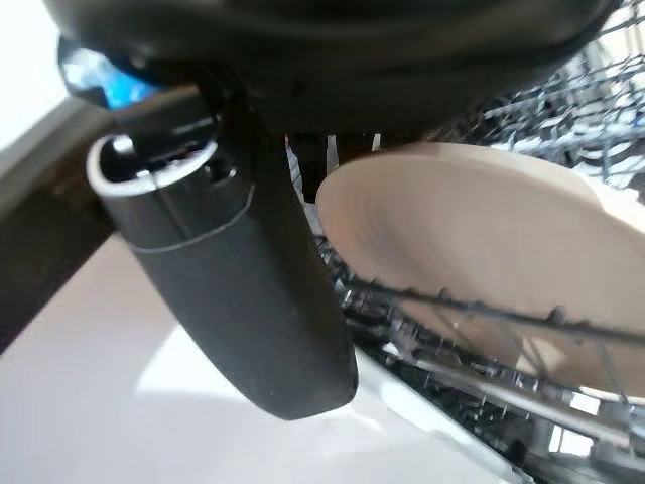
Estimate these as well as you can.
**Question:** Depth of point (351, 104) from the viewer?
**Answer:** 6.1 cm

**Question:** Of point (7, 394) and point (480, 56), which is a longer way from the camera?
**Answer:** point (7, 394)

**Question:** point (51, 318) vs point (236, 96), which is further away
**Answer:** point (51, 318)

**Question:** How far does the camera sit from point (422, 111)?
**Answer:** 6.8 cm

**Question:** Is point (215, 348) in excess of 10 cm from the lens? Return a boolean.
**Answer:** false

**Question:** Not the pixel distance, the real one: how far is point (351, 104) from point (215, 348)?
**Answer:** 6.3 cm

